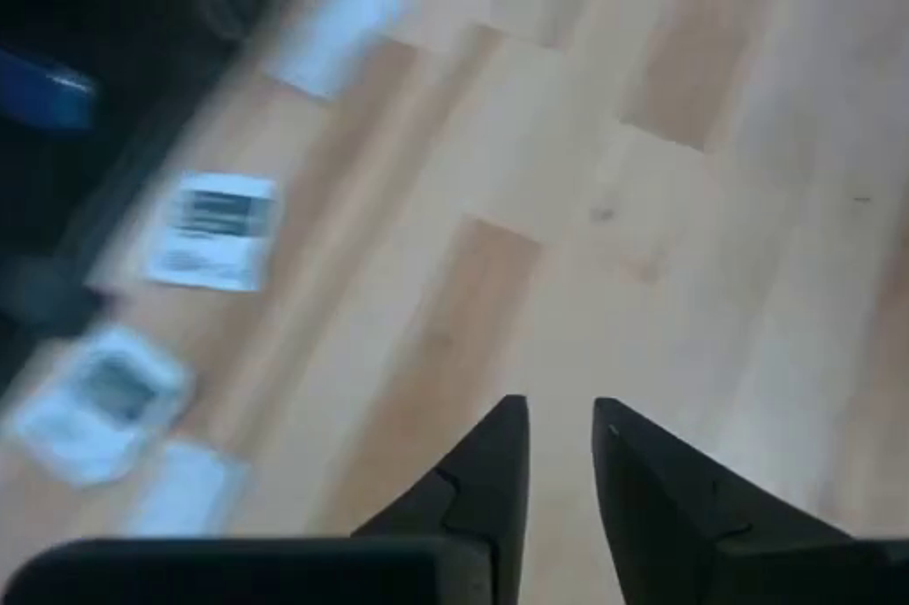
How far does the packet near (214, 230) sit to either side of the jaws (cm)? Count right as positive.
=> -14.6
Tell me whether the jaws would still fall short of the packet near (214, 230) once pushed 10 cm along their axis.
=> Yes
